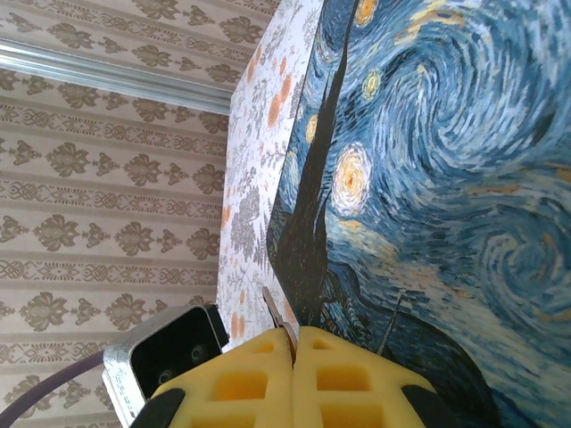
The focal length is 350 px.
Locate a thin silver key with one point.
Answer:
(276,315)

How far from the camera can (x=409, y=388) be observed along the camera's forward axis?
0.203 feet

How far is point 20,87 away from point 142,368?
2.470 ft

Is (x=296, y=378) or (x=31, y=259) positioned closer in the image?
(x=296, y=378)

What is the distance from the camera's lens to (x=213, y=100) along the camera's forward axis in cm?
77.1

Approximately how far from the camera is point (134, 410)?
0.138m

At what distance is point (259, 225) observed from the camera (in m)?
0.444

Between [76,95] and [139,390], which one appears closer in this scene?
[139,390]

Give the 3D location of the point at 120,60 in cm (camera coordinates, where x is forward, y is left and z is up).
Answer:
(67.7, 32.8, 30.2)

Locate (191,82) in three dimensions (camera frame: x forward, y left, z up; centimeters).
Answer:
(74.4, 20.7, 28.2)

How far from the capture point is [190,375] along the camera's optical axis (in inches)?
2.70

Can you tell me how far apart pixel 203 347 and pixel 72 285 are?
23.90 inches

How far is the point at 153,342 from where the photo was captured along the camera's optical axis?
0.459 ft

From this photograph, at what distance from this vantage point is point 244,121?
577 millimetres

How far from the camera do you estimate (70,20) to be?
0.573 meters

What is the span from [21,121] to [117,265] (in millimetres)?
323

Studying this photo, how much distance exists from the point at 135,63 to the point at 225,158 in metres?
0.258

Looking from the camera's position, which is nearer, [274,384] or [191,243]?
[274,384]
